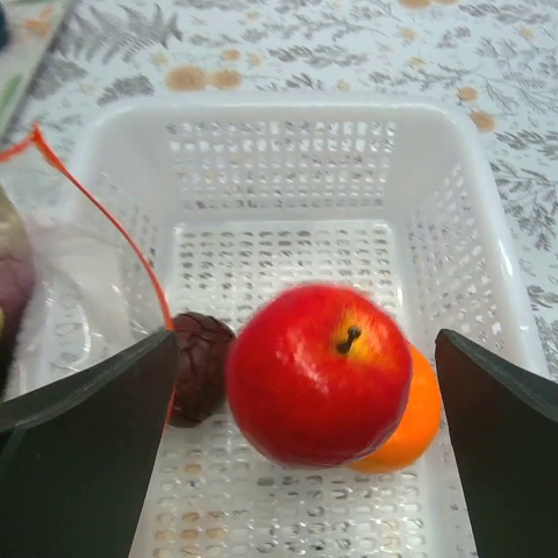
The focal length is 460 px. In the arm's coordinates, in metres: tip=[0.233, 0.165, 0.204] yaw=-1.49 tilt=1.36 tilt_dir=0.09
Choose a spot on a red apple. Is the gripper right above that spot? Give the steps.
Red apple: pixel (321, 365)
Where the gripper would land: (305, 351)
Error right in the image ≈ 0.006 m
Error up in the image ≈ -0.004 m
Image right, in the arm's axes = (cos(yaw), sin(yaw)) = (cos(-1.49), sin(-1.49)) = (0.081, -0.997)
Image up, in the arm's axes = (-sin(yaw), cos(yaw)) = (0.997, 0.081)
Move = error right × image right + error up × image up = 0.006 × (0.081, -0.997) + (-0.004) × (0.997, 0.081) = (-0.004, -0.006) m
New position = tip + move = (0.233, 0.165) + (-0.004, -0.006) = (0.229, 0.159) m
Distance to move = √((-0.004)² + (-0.006)²) = 0.007 m
Lined up (within 0.02 m)? 0.007 < 0.02, so yes
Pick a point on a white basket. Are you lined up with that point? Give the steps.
White basket: pixel (251, 194)
Where the gripper would land: (305, 351)
Error right in the image ≈ -0.047 m
Error up in the image ≈ 0.179 m
Image right, in the arm's axes = (cos(yaw), sin(yaw)) = (cos(-1.49), sin(-1.49)) = (0.081, -0.997)
Image up, in the arm's axes = (-sin(yaw), cos(yaw)) = (0.997, 0.081)
Move = error right × image right + error up × image up = -0.047 × (0.081, -0.997) + 0.179 × (0.997, 0.081) = (0.175, 0.061) m
New position = tip + move = (0.233, 0.165) + (0.175, 0.061) = (0.408, 0.226) m
Distance to move = √(0.175² + 0.061²) = 0.185 m
Lined up (within 0.02 m)? 0.185 ≥ 0.02, so no
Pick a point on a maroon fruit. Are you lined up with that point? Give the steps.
Maroon fruit: pixel (205, 337)
Where the gripper would land: (305, 351)
Error right in the image ≈ -0.062 m
Error up in the image ≈ 0.048 m
Image right, in the arm's axes = (cos(yaw), sin(yaw)) = (cos(-1.49), sin(-1.49)) = (0.081, -0.997)
Image up, in the arm's axes = (-sin(yaw), cos(yaw)) = (0.997, 0.081)
Move = error right × image right + error up × image up = -0.062 × (0.081, -0.997) + 0.048 × (0.997, 0.081) = (0.043, 0.066) m
New position = tip + move = (0.233, 0.165) + (0.043, 0.066) = (0.276, 0.231) m
Distance to move = √(0.043² + 0.066²) = 0.079 m
Lined up (within 0.02 m)? 0.079 ≥ 0.02, so no
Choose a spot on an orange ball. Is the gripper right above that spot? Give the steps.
Orange ball: pixel (416, 430)
Where the gripper would land: (305, 351)
Error right in the image ≈ 0.061 m
Error up in the image ≈ -0.006 m
Image right, in the arm's axes = (cos(yaw), sin(yaw)) = (cos(-1.49), sin(-1.49)) = (0.081, -0.997)
Image up, in the arm's axes = (-sin(yaw), cos(yaw)) = (0.997, 0.081)
Move = error right × image right + error up × image up = 0.061 × (0.081, -0.997) + (-0.006) × (0.997, 0.081) = (-0.001, -0.061) m
New position = tip + move = (0.233, 0.165) + (-0.001, -0.061) = (0.232, 0.104) m
Distance to move = √((-0.001)² + (-0.061)²) = 0.061 m
Lined up (within 0.02 m)? 0.061 ≥ 0.02, so no
